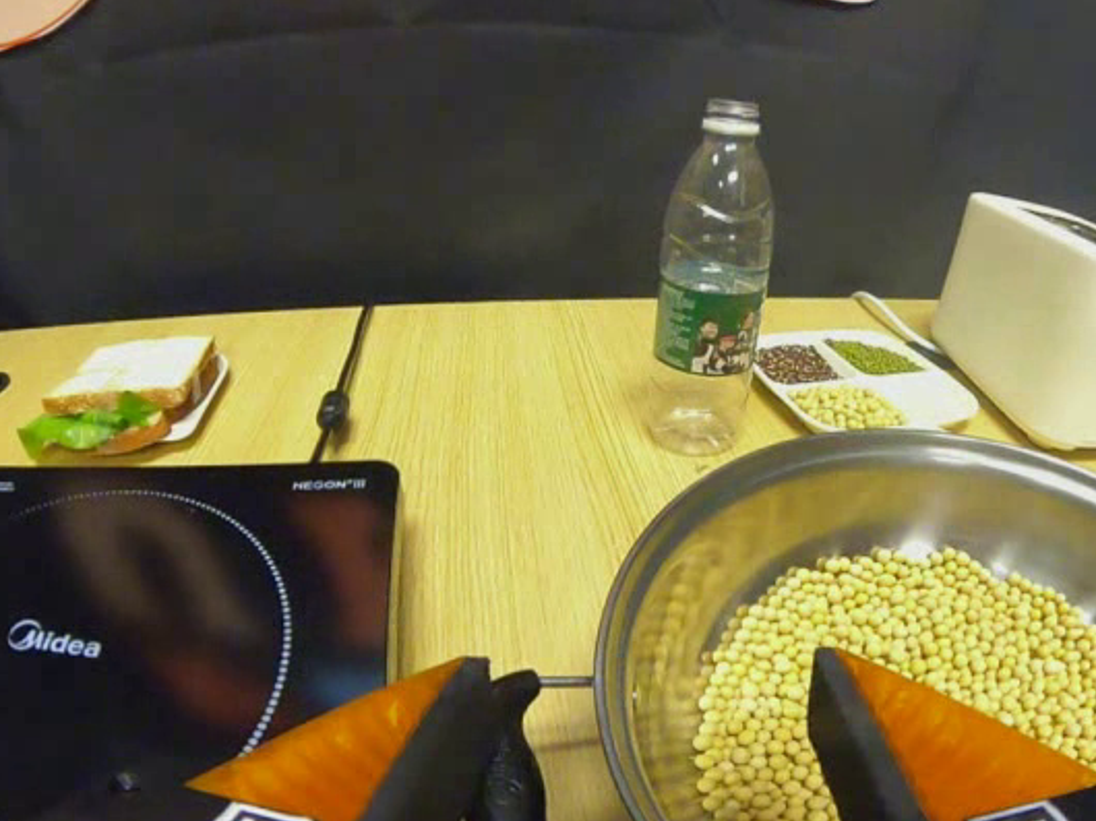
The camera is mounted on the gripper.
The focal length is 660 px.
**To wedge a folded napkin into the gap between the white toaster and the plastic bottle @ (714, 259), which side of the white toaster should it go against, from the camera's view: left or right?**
left

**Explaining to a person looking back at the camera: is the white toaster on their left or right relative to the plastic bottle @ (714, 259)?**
left

